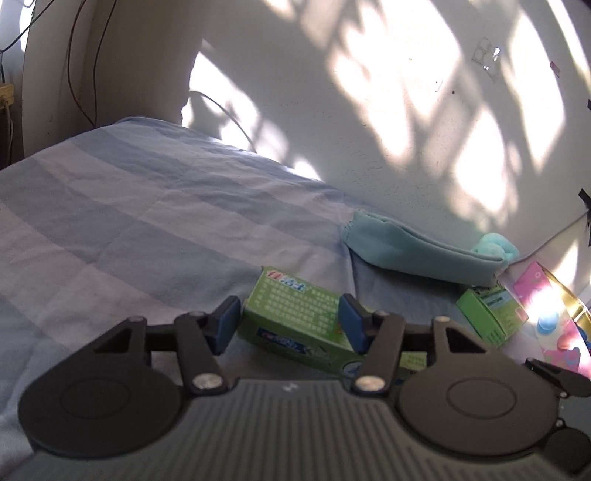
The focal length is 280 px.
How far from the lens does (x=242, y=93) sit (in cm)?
35.8

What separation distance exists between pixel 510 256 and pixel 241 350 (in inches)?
17.09

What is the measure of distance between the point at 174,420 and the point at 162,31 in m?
0.47

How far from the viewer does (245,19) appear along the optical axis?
292mm

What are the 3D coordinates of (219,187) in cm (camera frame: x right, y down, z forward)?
(-7.3, -5.3, 28.4)

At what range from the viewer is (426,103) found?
322 millimetres

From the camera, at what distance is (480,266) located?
0.24 meters

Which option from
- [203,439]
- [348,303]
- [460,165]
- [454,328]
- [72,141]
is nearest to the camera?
[203,439]

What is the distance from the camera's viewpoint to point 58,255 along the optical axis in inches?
5.63

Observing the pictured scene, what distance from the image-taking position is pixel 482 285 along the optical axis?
257 millimetres

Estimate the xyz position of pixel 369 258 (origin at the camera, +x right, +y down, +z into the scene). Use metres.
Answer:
(0.070, 0.018, 0.230)

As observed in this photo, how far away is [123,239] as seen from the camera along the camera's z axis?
0.18 metres

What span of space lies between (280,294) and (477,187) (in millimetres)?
407

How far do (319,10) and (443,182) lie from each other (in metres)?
0.32

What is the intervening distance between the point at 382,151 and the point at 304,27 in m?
0.21

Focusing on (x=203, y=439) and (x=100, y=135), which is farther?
(x=100, y=135)

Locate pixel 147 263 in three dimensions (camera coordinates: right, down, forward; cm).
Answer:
(-9.8, 1.8, 17.3)

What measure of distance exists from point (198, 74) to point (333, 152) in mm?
239

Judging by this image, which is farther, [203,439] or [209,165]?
[209,165]

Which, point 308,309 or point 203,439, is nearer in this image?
point 203,439

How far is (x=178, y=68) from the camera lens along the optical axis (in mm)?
342

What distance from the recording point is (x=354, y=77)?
0.32 m

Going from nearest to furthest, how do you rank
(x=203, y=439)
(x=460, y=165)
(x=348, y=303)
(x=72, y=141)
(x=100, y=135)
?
(x=203, y=439) < (x=348, y=303) < (x=72, y=141) < (x=100, y=135) < (x=460, y=165)
